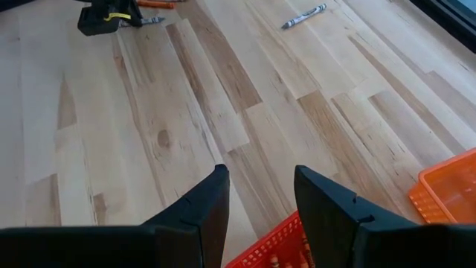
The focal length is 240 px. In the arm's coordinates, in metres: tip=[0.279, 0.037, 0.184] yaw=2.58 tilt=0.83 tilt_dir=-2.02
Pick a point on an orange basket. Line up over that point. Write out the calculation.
Orange basket: at (445, 193)
Spot straight below the gripper: (272, 223)
Error right in the picture ≈ 0.202 m
Error up in the picture ≈ 0.029 m
Picture right, in the arm's axes = (cos(yaw), sin(yaw)) = (cos(2.58), sin(2.58)) = (-0.846, 0.533)
Picture up, in the arm's axes = (-sin(yaw), cos(yaw)) = (-0.533, -0.846)
Move = error right · picture right + error up · picture up = 0.202 · (-0.846, 0.533) + 0.029 · (-0.533, -0.846) = (-0.186, 0.083) m
Goal = tip + move = (0.279, 0.037) + (-0.186, 0.083) = (0.093, 0.120) m
Distance to move = √((-0.186)² + 0.083²) = 0.204 m
Lined up to begin with (within 0.02 m)? 0.204 ≥ 0.02, so no
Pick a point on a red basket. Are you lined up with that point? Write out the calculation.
Red basket: at (281, 243)
Spot straight below the gripper: (272, 223)
Error right in the picture ≈ 0.009 m
Error up in the picture ≈ -0.022 m
Picture right, in the arm's axes = (cos(yaw), sin(yaw)) = (cos(2.58), sin(2.58)) = (-0.846, 0.533)
Picture up, in the arm's axes = (-sin(yaw), cos(yaw)) = (-0.533, -0.846)
Move = error right · picture right + error up · picture up = 0.009 · (-0.846, 0.533) + (-0.022) · (-0.533, -0.846) = (0.004, 0.023) m
Goal = tip + move = (0.279, 0.037) + (0.004, 0.023) = (0.283, 0.060) m
Distance to move = √(0.004² + 0.023²) = 0.023 m
Lined up (within 0.02 m)? 0.023 ≥ 0.02, so no
